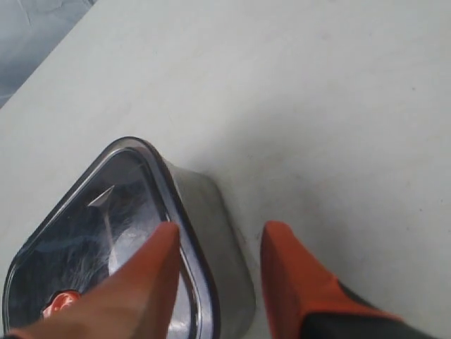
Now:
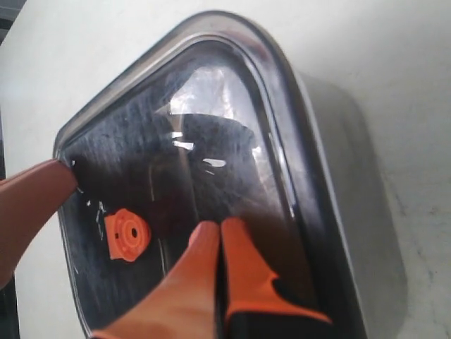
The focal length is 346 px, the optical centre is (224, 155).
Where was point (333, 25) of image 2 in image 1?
[200, 149]
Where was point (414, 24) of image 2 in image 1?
[234, 144]
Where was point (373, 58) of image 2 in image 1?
[220, 163]
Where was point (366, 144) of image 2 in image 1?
[224, 209]
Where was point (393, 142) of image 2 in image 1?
[235, 205]
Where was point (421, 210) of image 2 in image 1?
[253, 239]
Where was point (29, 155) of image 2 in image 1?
out of view
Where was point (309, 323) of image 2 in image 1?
on the gripper
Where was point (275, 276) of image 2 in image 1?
on the gripper
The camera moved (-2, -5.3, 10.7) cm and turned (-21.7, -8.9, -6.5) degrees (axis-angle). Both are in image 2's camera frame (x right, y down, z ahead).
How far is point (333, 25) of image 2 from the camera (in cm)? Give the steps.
Same point in image 1: (200, 149)
Lens distortion: small
Corrected for the turn = (200, 149) rotated by (21.7, 8.9, 6.5) degrees = (264, 10)
Shift in x = 264 - 333 = -69 px
Pixels from centre = 264 - 224 = 40 px
Depth = (focal length * move right - pixels from centre * move ahead) / shift = (346 * (-2) - 40 * 10.7) / (-69) = (-692 - 428) / (-69) = -1120 / (-69) = 16.2 cm
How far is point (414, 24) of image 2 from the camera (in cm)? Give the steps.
Same point in image 1: (234, 144)
Lens distortion: small
Corrected for the turn = (234, 144) rotated by (21.7, 8.9, 6.5) degrees = (302, 8)
Shift in x = 302 - 414 = -112 px
Pixels from centre = 302 - 224 = 78 px
Depth = (focal length * move right - pixels from centre * move ahead) / shift = (346 * (-2) - 78 * 10.7) / (-112) = (-692 - 834.6) / (-112) = -1526.6 / (-112) = 13.6 cm
